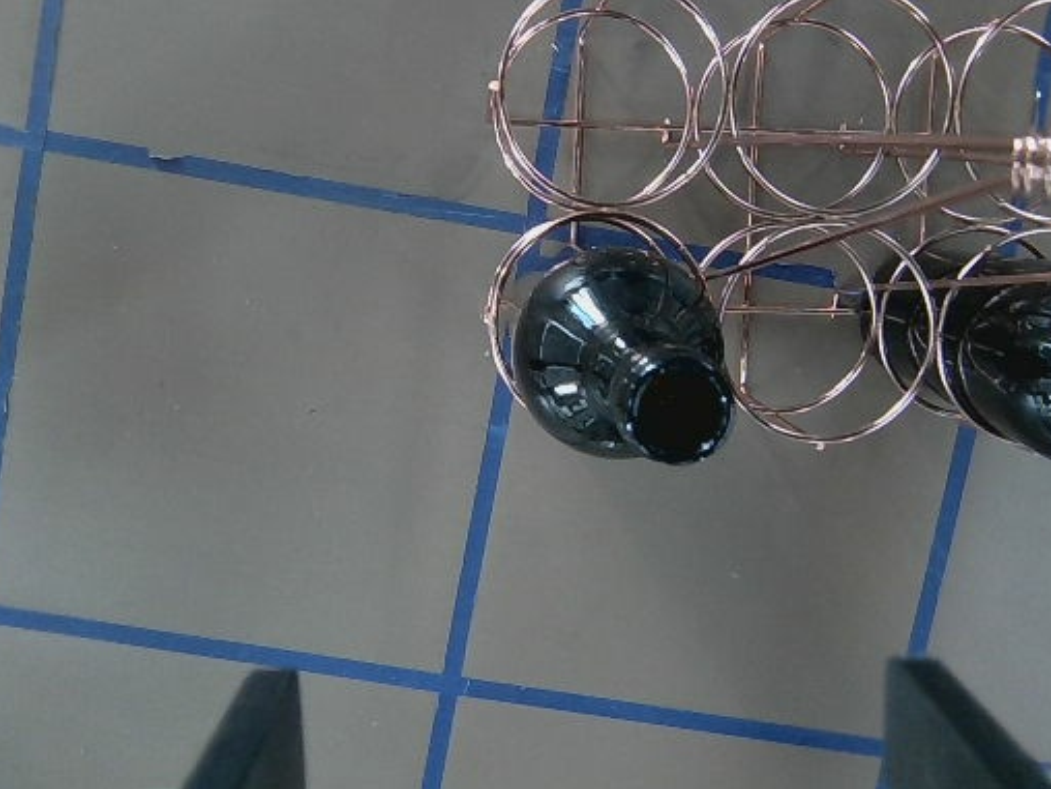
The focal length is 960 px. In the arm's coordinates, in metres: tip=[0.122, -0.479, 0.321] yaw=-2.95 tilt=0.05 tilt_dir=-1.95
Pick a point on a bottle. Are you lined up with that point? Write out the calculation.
Bottle: at (650, 402)
Spot straight below the gripper: (523, 416)
Offset right in the picture: about 0.022 m
Offset up in the picture: about 0.038 m
Picture right, in the arm's axes = (cos(yaw), sin(yaw)) = (cos(-2.95), sin(-2.95)) = (-0.982, -0.190)
Picture up, in the arm's axes = (-sin(yaw), cos(yaw)) = (0.190, -0.982)
Move = offset right * picture right + offset up * picture up = 0.022 * (-0.982, -0.190) + 0.038 * (0.190, -0.982) = (-0.014, -0.041) m
New position = tip + move = (0.122, -0.479) + (-0.014, -0.041) = (0.108, -0.520) m
Length of the move = sqrt((-0.014)^2 + (-0.041)^2) = 0.043 m
Lined up (within 0.02 m)? 0.043 >= 0.02, so no
